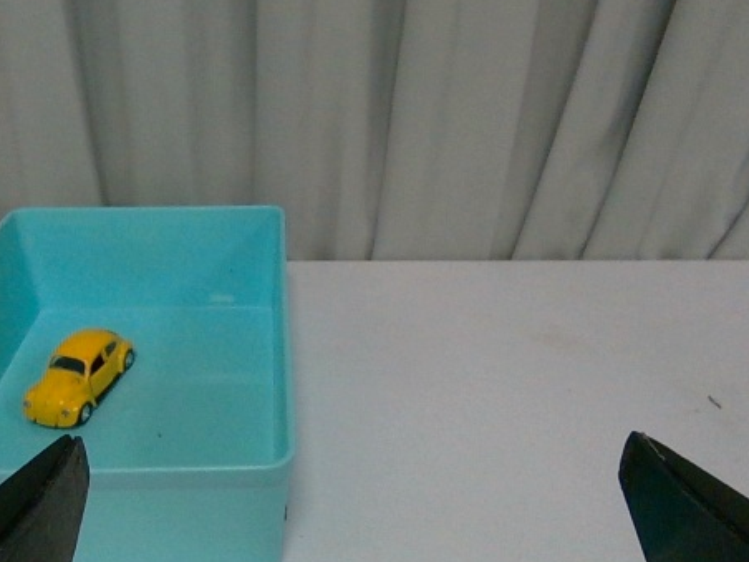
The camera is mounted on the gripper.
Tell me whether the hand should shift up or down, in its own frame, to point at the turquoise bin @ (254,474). Move down.
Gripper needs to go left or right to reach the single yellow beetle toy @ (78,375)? Pretty sure it's left.
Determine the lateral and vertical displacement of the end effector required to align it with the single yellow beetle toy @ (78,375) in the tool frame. Shift 15.3 cm left and 20.8 cm down.
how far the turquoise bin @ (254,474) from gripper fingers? Roughly 20.5 cm.
